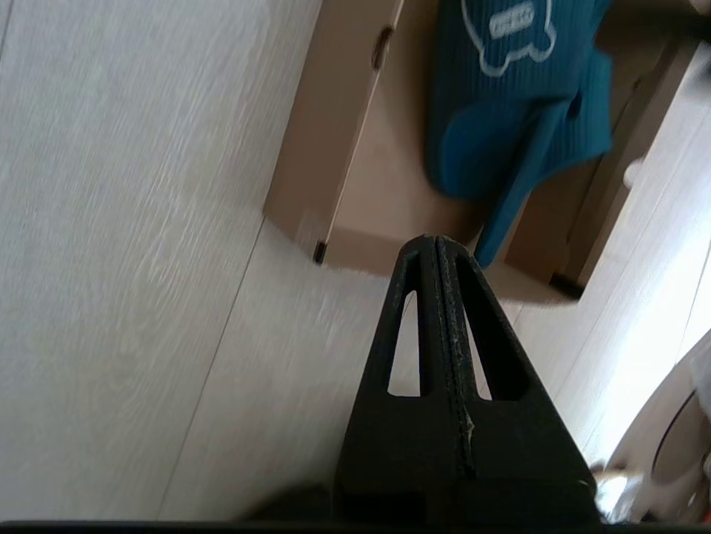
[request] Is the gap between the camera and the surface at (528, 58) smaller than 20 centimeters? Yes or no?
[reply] no
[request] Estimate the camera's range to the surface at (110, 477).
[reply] 44.3 centimeters
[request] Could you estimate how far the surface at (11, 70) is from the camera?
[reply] 29.2 centimeters
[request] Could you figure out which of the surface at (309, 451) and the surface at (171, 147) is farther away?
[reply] the surface at (309, 451)
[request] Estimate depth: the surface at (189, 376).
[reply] 43.7 centimeters
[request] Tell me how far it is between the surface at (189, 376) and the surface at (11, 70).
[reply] 26.1 centimeters
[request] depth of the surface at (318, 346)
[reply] 49.1 centimeters
